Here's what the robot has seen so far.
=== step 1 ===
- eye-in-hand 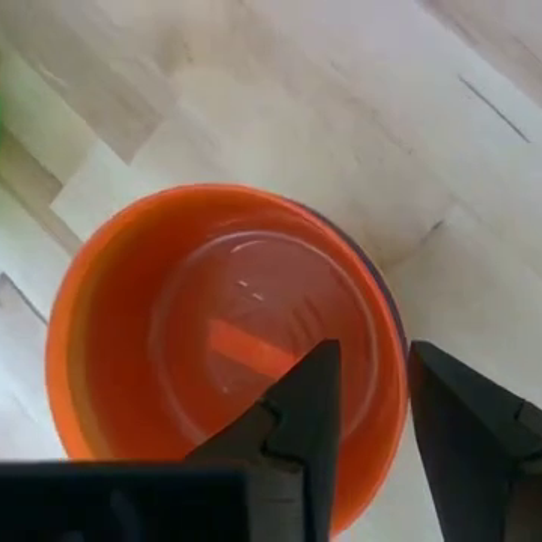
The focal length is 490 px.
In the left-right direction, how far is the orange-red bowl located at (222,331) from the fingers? left 2.0 in
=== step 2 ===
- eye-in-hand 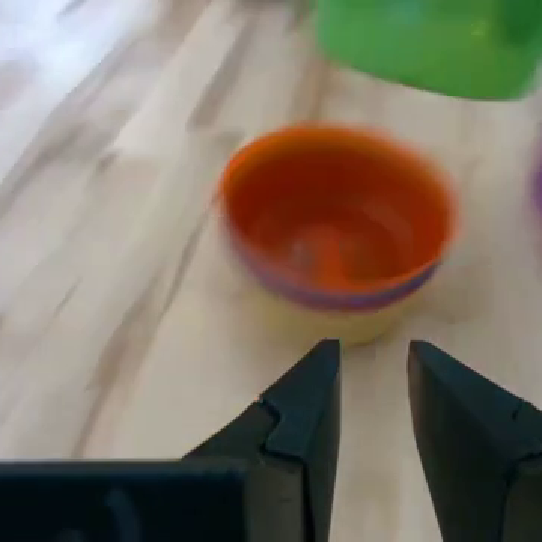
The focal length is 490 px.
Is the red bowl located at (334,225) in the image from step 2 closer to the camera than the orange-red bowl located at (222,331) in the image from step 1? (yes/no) no
